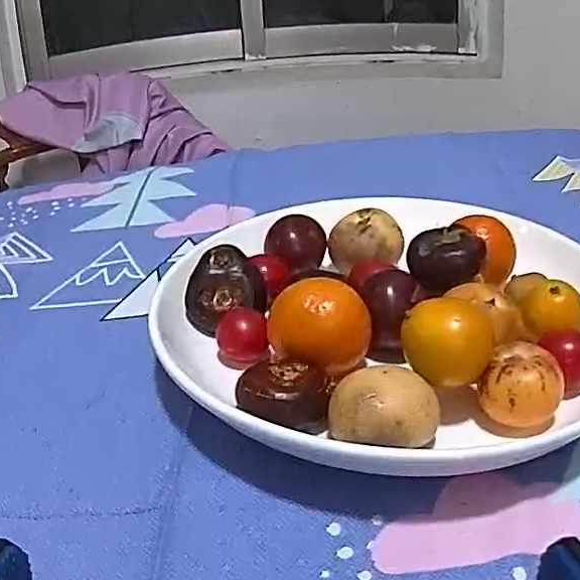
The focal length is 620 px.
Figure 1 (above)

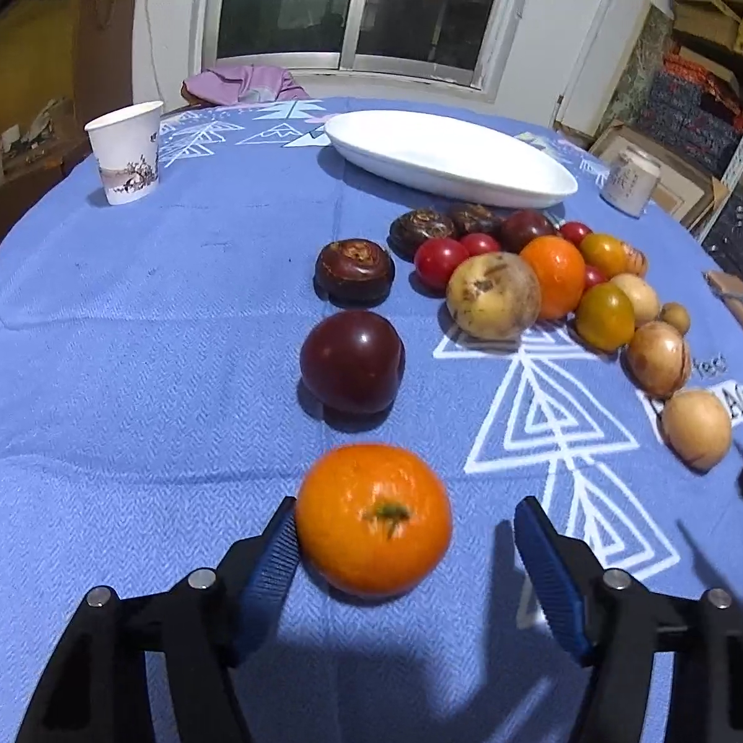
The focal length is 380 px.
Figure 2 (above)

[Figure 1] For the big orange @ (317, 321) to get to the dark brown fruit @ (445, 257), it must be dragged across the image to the right.
